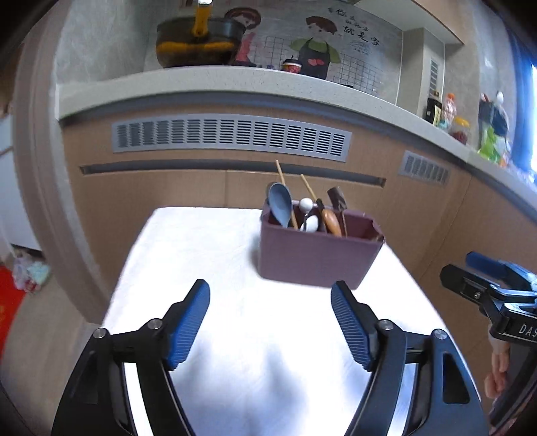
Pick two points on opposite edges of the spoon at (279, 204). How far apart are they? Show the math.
Physical size ≈ 3.5 cm
Edges: (270, 206), (292, 203)
Size in the image = sqrt((292 - 270)^2 + (206 - 203)^2) = 22 px
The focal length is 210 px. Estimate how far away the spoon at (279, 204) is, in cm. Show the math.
Depth = focal length * physical size / size in the image = 210 * 3.5 / 22 = 33.4 cm
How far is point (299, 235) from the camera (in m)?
0.269
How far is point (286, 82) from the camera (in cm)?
34.4
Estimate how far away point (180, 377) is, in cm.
17.0
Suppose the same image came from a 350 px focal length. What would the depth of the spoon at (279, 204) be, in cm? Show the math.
Depth = focal length * physical size / size in the image = 350 * 3.5 / 22 = 55.7 cm
